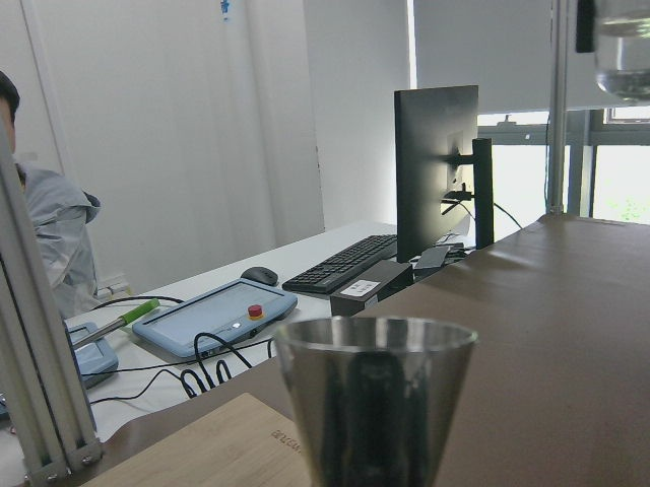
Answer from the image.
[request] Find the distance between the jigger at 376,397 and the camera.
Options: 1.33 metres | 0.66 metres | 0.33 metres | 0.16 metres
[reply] 0.16 metres
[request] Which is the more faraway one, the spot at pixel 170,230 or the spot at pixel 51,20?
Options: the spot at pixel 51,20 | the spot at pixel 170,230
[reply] the spot at pixel 170,230
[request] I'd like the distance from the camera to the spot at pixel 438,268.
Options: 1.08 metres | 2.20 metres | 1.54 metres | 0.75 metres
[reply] 1.08 metres
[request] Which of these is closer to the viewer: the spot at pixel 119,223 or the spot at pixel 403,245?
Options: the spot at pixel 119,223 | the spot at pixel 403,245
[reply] the spot at pixel 403,245
